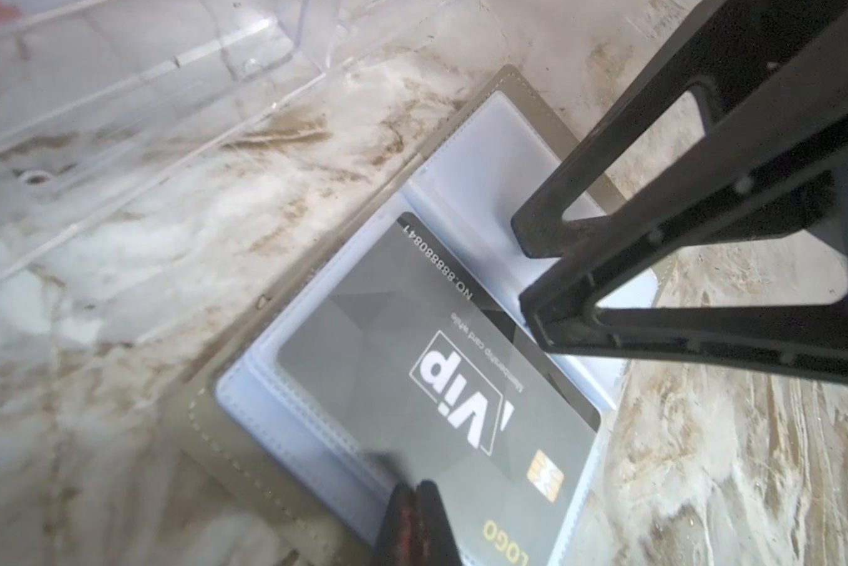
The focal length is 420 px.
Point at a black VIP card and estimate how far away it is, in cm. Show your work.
Pixel: (410, 357)
Edges: (339, 283), (567, 512)
Size in pixels = √((567 − 339)² + (512 − 283)²) = 323 px
Physical size ≈ 8.8 cm
Distance from the camera = focal length × physical size / size in pixels = 420 × 8.8 / 323 = 11.4 cm
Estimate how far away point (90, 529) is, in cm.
7.7
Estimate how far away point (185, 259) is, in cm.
9.8
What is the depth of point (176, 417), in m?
0.088
